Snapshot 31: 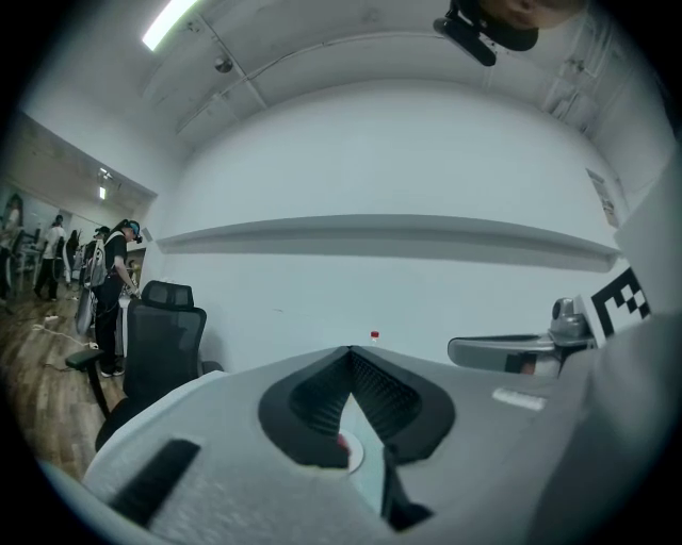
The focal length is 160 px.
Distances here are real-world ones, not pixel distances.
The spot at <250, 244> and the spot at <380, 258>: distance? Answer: ~0.896 meters
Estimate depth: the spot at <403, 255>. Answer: Around 0.782 meters.
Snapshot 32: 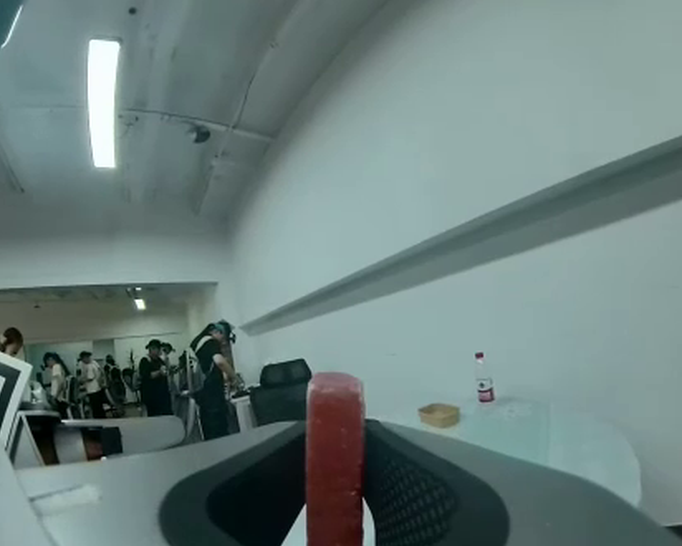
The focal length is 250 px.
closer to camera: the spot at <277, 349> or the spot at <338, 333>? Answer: Looks like the spot at <338, 333>.
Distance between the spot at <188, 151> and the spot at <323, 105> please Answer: Roughly 1.587 meters in a straight line.
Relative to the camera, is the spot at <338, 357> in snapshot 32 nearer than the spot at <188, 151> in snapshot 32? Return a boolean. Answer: True
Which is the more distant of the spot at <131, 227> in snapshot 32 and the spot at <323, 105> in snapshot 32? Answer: That would be the spot at <131, 227> in snapshot 32.
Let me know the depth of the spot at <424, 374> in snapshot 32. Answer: Maybe 1.200 meters.
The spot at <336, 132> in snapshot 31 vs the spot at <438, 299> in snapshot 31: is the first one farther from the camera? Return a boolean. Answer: True
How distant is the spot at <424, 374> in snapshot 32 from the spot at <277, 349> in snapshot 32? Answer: Around 1.715 meters.
